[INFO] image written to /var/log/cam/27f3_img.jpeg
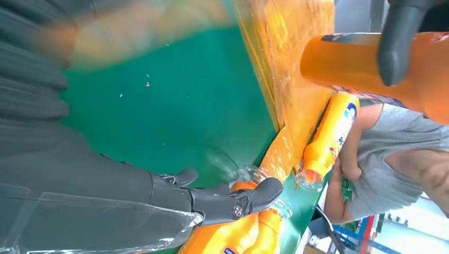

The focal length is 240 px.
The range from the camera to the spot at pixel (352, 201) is 0.867 m.
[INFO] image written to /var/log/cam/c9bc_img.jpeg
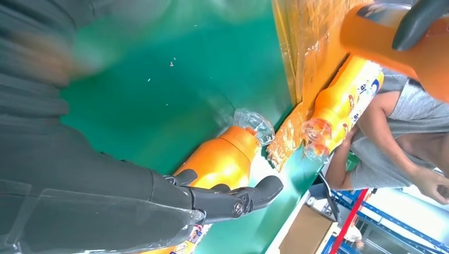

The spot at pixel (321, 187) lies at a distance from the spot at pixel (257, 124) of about 0.663 m.
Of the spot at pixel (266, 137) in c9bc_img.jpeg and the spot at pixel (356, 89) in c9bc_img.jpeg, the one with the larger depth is the spot at pixel (356, 89) in c9bc_img.jpeg.
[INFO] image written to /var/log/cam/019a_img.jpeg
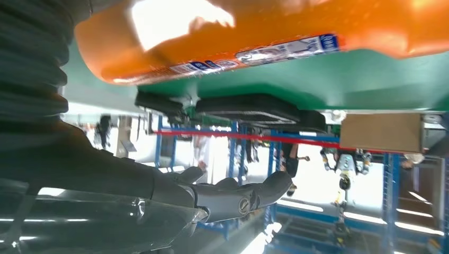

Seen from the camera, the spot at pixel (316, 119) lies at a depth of 0.825 m.
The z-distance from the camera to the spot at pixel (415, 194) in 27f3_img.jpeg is 0.730 m.
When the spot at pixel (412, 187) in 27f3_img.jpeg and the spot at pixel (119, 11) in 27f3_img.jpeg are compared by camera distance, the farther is the spot at pixel (412, 187) in 27f3_img.jpeg.
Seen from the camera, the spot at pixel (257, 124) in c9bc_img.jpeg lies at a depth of 0.317 m.
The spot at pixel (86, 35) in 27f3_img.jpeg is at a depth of 0.196 m.
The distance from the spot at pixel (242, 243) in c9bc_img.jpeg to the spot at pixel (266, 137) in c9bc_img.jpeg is 0.396 m.
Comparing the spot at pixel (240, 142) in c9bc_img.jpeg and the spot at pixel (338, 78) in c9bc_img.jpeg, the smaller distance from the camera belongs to the spot at pixel (240, 142) in c9bc_img.jpeg.
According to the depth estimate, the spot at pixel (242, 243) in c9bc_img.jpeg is 0.598 m from the camera.
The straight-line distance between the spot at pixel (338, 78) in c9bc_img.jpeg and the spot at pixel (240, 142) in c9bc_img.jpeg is 0.370 m.
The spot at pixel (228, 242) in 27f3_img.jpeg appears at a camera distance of 0.305 m.
